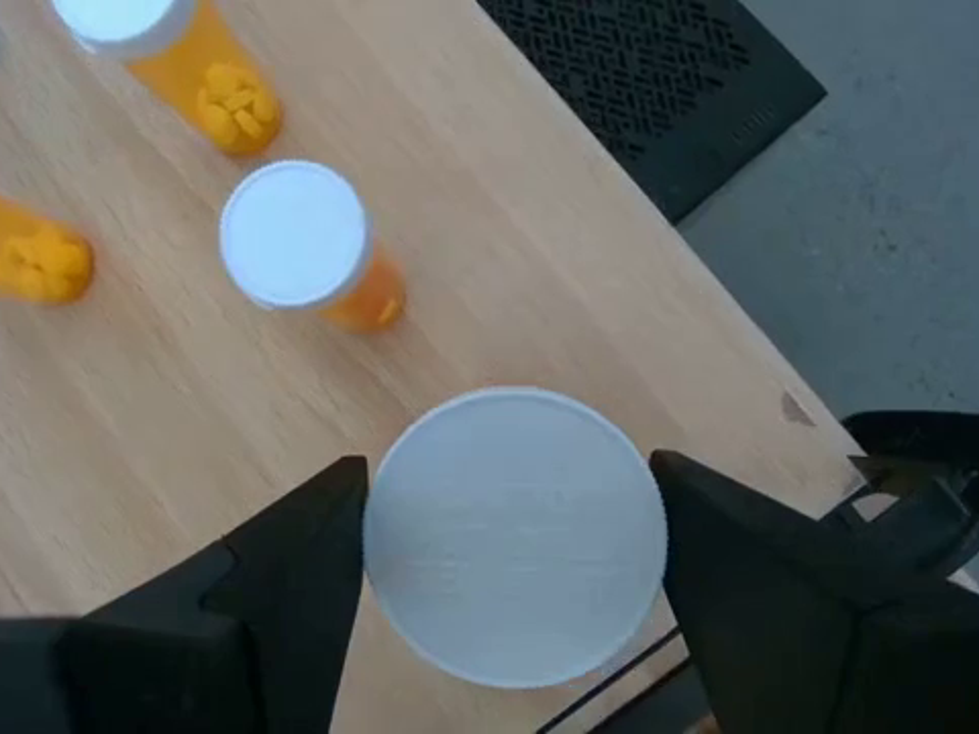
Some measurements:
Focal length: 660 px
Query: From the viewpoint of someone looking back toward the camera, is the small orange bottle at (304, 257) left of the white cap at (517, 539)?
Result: No
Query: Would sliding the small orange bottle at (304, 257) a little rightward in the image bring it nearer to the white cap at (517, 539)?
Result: Yes
